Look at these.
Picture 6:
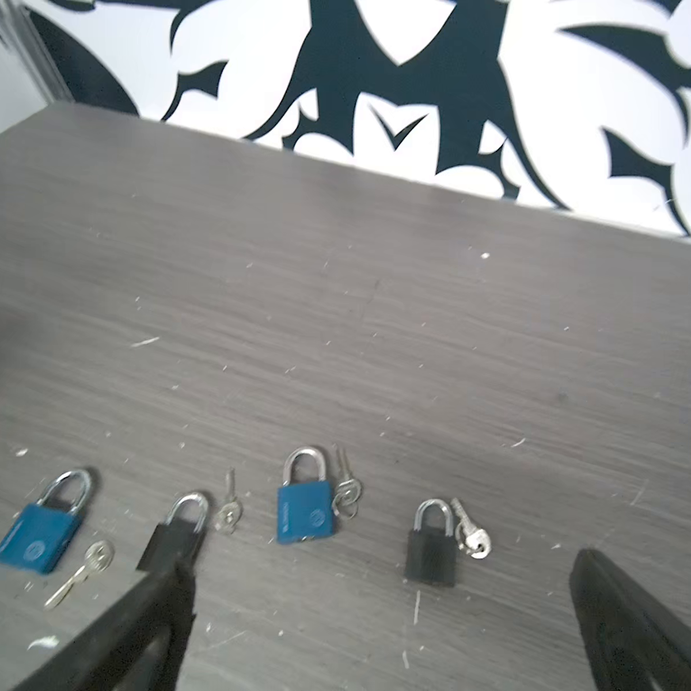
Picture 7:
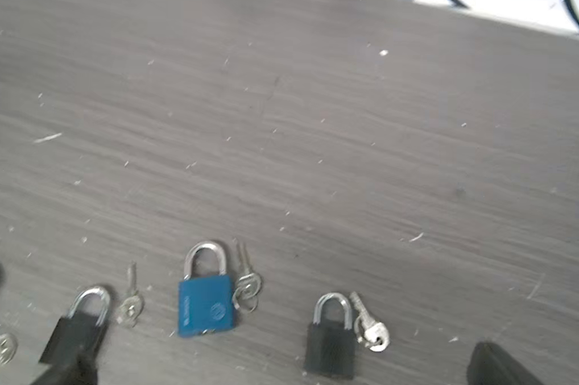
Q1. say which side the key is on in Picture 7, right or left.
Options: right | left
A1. left

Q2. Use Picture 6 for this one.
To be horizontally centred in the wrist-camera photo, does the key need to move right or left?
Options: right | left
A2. right

